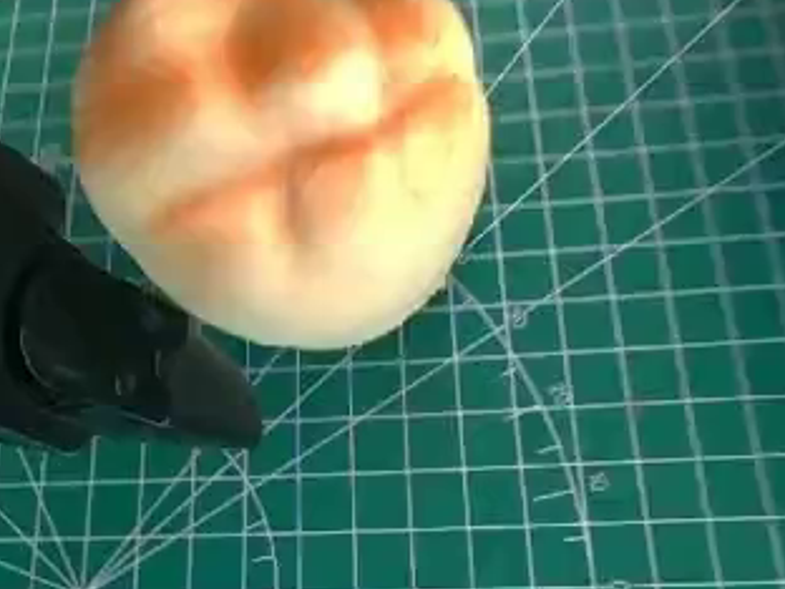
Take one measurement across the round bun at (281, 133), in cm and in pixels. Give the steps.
Actual size ≈ 6.5 cm
Edge pixels: (91, 38), (471, 228)
Size in pixels = sqrt((471 - 91)^2 + (228 - 38)^2) = 425 px
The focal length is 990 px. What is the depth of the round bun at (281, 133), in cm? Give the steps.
Depth = focal length * actual size / size in pixels = 990 * 6.5 / 425 = 15.1 cm
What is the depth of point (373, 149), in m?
0.14
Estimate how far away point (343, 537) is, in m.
0.17
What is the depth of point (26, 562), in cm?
17.9
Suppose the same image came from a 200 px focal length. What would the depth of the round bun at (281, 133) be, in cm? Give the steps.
Depth = focal length * actual size / size in pixels = 200 * 6.5 / 425 = 3.1 cm
